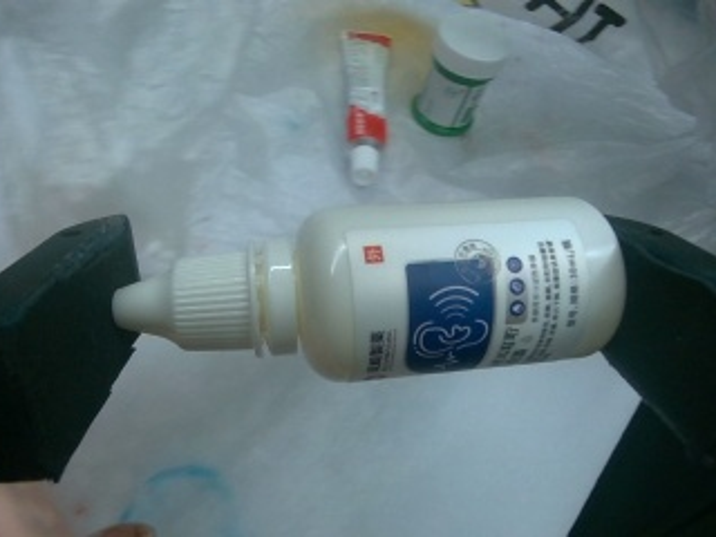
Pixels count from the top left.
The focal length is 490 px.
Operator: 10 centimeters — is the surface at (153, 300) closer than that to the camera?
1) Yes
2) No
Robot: 1
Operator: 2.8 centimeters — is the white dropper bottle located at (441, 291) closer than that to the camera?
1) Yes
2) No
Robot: 2
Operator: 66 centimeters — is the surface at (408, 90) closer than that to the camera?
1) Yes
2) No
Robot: 1
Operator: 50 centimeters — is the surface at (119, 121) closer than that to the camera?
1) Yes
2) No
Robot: 1
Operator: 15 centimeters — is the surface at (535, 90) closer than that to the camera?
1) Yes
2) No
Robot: 2
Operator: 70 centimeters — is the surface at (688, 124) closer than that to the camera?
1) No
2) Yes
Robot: 2
